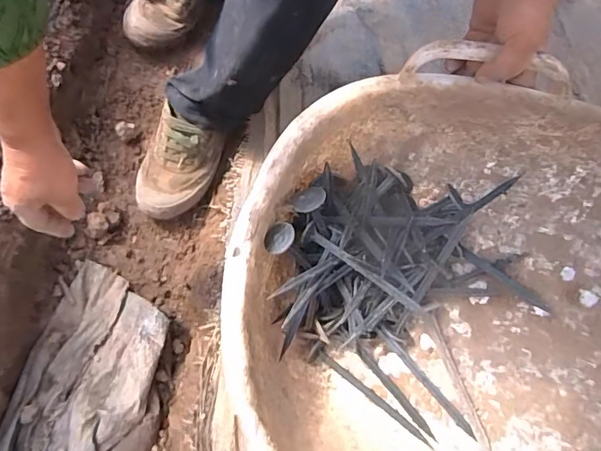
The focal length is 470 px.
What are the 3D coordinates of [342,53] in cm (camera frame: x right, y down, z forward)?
(6.6, -26.6, 70.4)

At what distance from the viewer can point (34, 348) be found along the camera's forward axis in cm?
58.6

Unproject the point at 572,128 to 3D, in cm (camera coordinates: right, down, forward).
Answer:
(24.2, -8.7, 40.6)

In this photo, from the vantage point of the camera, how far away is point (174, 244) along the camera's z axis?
0.72 meters

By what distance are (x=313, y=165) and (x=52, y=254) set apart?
373mm

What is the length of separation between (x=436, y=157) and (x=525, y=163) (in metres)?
0.09

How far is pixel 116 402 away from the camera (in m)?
0.57

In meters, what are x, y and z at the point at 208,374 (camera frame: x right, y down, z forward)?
(-0.107, 0.173, 0.562)

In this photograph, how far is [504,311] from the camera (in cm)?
46.2

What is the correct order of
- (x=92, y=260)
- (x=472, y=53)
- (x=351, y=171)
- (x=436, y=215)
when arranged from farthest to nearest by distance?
(x=92, y=260) → (x=351, y=171) → (x=436, y=215) → (x=472, y=53)

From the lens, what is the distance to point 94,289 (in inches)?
25.37

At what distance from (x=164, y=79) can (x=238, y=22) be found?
37.5 cm

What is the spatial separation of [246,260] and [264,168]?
3.26 inches

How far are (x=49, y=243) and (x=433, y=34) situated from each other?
0.60 meters

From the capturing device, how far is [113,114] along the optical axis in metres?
0.75

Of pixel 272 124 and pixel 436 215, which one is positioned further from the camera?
pixel 272 124

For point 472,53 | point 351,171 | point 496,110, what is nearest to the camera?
point 472,53

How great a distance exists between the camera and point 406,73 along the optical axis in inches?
16.08

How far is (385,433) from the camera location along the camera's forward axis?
484 mm

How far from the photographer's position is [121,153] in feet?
2.41

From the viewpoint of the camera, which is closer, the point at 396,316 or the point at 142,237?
the point at 396,316

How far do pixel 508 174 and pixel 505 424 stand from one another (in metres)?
0.24

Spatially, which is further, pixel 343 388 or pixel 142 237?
pixel 142 237
